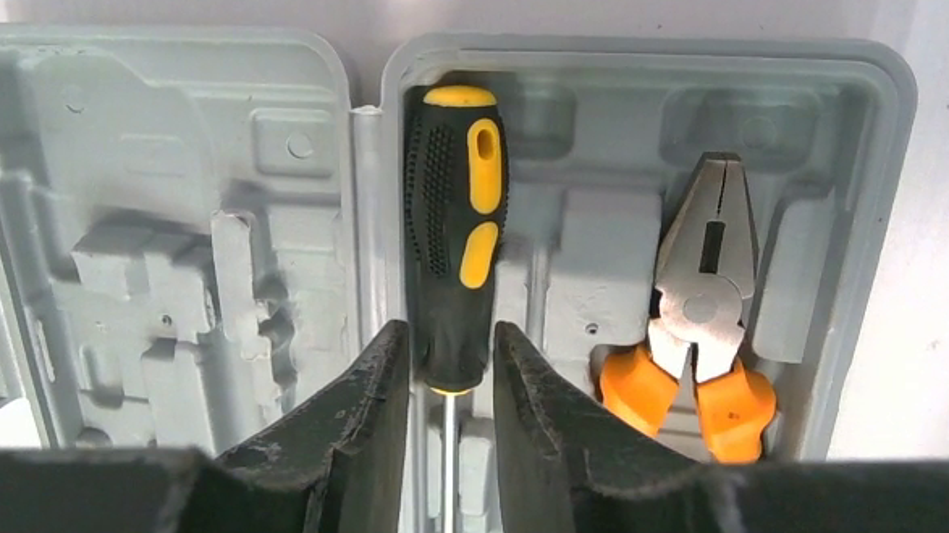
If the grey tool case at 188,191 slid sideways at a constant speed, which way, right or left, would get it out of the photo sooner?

left

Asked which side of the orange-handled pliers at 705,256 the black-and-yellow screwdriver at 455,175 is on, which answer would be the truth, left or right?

left

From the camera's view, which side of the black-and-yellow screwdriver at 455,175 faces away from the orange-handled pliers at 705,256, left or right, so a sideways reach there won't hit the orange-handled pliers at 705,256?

left

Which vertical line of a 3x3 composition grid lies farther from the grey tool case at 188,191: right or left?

right

